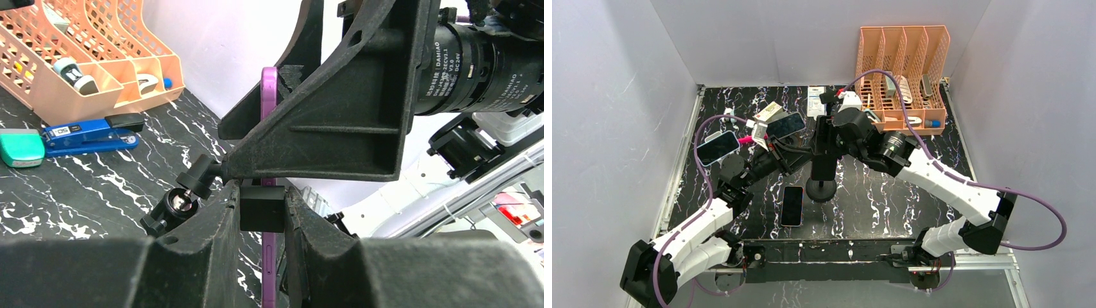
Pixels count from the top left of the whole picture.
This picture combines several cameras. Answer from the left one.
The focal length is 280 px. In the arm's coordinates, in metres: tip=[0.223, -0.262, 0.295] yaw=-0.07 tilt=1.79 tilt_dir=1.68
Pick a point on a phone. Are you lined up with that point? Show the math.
Phone: at (268, 96)
Going straight down, the gripper lands at: (262, 189)
Offset right in the image ≈ -0.026 m (measured in the arm's xy plane; from this camera angle, the point appears right of the landing spot)
Offset up in the image ≈ 0.015 m
Image right, in the arm's axes = (cos(yaw), sin(yaw)) = (cos(-0.07), sin(-0.07)) = (0.998, -0.070)
Image up, in the arm's axes = (-sin(yaw), cos(yaw)) = (0.070, 0.998)
Move = offset right × image right + offset up × image up = -0.026 × (0.998, -0.070) + 0.015 × (0.070, 0.998) = (-0.025, 0.017) m
New position = tip + move = (0.223, -0.262) + (-0.025, 0.017) = (0.198, -0.245) m
Distance to move = √((-0.025)² + 0.017²) = 0.030 m
Lined up (within 0.02 m)? 0.030 ≥ 0.02, so no
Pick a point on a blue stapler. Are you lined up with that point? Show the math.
Blue stapler: at (89, 134)
Going straight down, the gripper lands at: (262, 189)
Offset right in the image ≈ -0.142 m
Offset up in the image ≈ 0.251 m
Image right, in the arm's axes = (cos(yaw), sin(yaw)) = (cos(-0.07), sin(-0.07)) = (0.998, -0.070)
Image up, in the arm's axes = (-sin(yaw), cos(yaw)) = (0.070, 0.998)
Move = offset right × image right + offset up × image up = -0.142 × (0.998, -0.070) + 0.251 × (0.070, 0.998) = (-0.124, 0.260) m
New position = tip + move = (0.223, -0.262) + (-0.124, 0.260) = (0.099, -0.002) m
Distance to move = √((-0.124)² + 0.260²) = 0.288 m
Lined up (within 0.02 m)? 0.288 ≥ 0.02, so no
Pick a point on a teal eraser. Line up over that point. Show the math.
Teal eraser: at (20, 147)
Going straight down, the gripper lands at: (262, 189)
Offset right in the image ≈ -0.191 m
Offset up in the image ≈ 0.185 m
Image right, in the arm's axes = (cos(yaw), sin(yaw)) = (cos(-0.07), sin(-0.07)) = (0.998, -0.070)
Image up, in the arm's axes = (-sin(yaw), cos(yaw)) = (0.070, 0.998)
Move = offset right × image right + offset up × image up = -0.191 × (0.998, -0.070) + 0.185 × (0.070, 0.998) = (-0.178, 0.198) m
New position = tip + move = (0.223, -0.262) + (-0.178, 0.198) = (0.045, -0.064) m
Distance to move = √((-0.178)² + 0.198²) = 0.266 m
Lined up before moving (within 0.02 m)? 0.266 ≥ 0.02, so no
